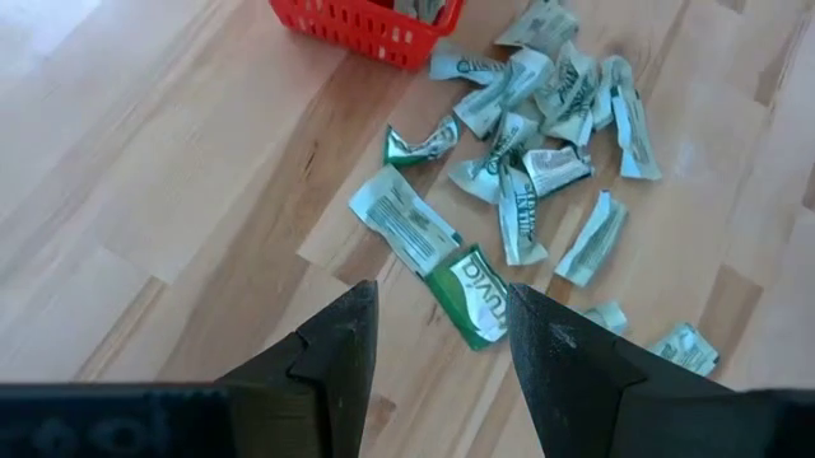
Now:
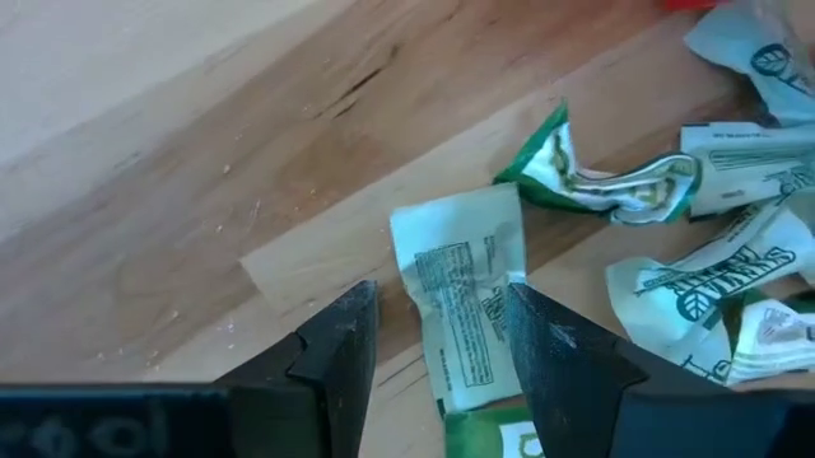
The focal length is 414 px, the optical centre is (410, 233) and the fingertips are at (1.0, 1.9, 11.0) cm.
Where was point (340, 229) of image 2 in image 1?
[331, 220]
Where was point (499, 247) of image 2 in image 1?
[400, 191]
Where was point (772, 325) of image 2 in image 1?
[540, 160]
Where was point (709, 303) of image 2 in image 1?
[500, 163]
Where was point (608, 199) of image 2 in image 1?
[429, 147]
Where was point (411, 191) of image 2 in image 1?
[352, 190]
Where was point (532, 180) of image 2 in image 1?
[394, 157]
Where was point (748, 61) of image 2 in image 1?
[457, 70]
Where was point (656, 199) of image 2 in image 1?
[446, 136]
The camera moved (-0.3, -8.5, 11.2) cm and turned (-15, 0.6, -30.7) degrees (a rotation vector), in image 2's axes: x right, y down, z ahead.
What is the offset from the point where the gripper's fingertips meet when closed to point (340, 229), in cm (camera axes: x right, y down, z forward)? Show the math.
Same point in image 1: (331, 220)
Lens distortion: small
Without the rotation = (331, 220) rotated by (15, -0.6, 30.7) degrees = (370, 70)
Parallax in y = 70 − 229 = -159 px
Pixels from centre = 70 − 233 = -163 px
Depth = (focal length × move down − pixels from centre × move ahead) / parallax = (414 × (-8.5) − (-163) × 11.2) / (-159) = (-3519 − (-1825.6)) / (-159) = -1693.4 / (-159) = 10.7 cm
Right of the camera = (x − centre x) × depth / focal length = (340 − 410) × 10.7 / 414 = -1.8 cm
Down from the camera = (y − centre y) × depth / focal length = (229 − 233) × 10.7 / 414 = -0.1 cm
From the fingertips = (right, down, depth) − fingertips = (-1.8, -0.1, 10.7) − (1.0, 1.9, 11.0) = (-2.8, -2.0, -0.3) cm
Between the fingers? no
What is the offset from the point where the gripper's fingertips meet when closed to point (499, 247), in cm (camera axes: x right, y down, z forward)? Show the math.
Same point in image 1: (400, 191)
Lens distortion: small
Without the rotation = (400, 191) rotated by (15, -0.6, 30.7) degrees = (449, 81)
Parallax in y = 81 − 247 = -166 px
Pixels from centre = 81 − 233 = -152 px
Depth = (focal length × move down − pixels from centre × move ahead) / parallax = (414 × (-8.5) − (-152) × 11.2) / (-166) = (-3519 − (-1702.4)) / (-166) = -1816.6 / (-166) = 10.9 cm
Right of the camera = (x − centre x) × depth / focal length = (499 − 410) × 10.9 / 414 = 2.3 cm
Down from the camera = (y − centre y) × depth / focal length = (247 − 233) × 10.9 / 414 = 0.4 cm
From the fingertips = (right, down, depth) − fingertips = (2.3, 0.4, 10.9) − (1.0, 1.9, 11.0) = (1.3, -1.5, -0.1) cm
Between the fingers? maybe
